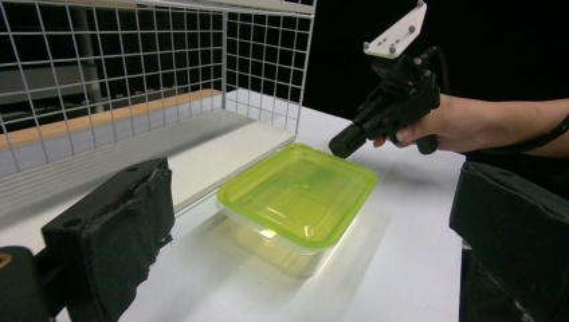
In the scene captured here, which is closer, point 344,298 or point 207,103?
point 344,298

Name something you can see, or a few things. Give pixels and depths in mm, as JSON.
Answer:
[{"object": "container", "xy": [299, 195], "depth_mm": 319}]

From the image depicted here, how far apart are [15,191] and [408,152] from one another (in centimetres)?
51.9

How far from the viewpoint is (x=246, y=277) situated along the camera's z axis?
9.31 inches

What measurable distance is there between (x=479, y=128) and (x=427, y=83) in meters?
0.099

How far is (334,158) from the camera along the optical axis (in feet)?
1.088

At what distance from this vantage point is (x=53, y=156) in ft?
1.086

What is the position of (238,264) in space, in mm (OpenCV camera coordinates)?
(-39, 88, 246)

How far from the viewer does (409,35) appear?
0.286m

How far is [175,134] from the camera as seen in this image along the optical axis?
41.4cm

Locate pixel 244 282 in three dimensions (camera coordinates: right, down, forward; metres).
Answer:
(-0.032, 0.096, 0.231)

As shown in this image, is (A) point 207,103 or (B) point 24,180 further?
(A) point 207,103

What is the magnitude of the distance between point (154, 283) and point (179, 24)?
454 mm

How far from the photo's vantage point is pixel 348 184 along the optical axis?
320mm

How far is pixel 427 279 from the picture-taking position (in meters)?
0.256

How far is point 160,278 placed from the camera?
22.5 centimetres

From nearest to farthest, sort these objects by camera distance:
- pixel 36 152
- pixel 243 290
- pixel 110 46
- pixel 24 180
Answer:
pixel 243 290, pixel 24 180, pixel 36 152, pixel 110 46

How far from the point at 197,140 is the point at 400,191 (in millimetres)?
284
